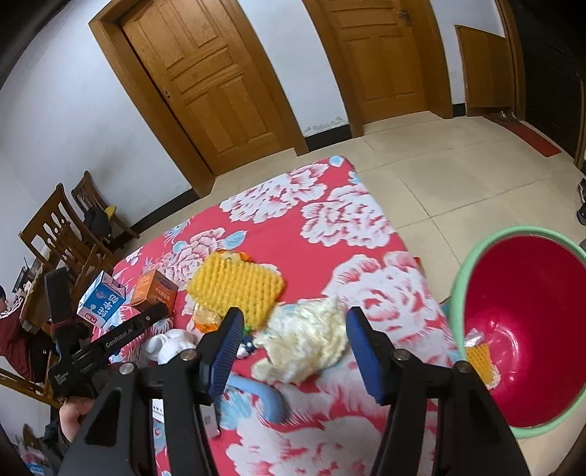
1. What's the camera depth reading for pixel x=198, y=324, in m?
0.21m.
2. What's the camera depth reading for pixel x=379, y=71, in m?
1.24m.
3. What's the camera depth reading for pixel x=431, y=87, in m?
1.24m.
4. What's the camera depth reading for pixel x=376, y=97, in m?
1.42m.
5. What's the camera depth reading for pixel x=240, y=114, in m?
1.49m.
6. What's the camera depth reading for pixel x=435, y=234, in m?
0.80m.
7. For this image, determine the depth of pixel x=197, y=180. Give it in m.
1.68m.
